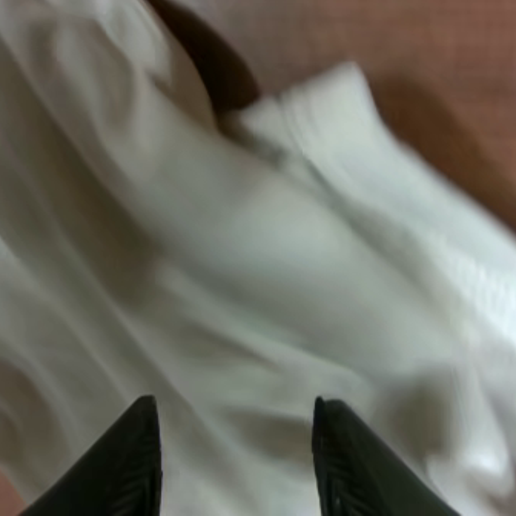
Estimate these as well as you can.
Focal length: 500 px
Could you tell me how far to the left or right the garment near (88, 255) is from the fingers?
left by 45 millimeters
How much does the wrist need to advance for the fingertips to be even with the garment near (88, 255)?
53 millimeters
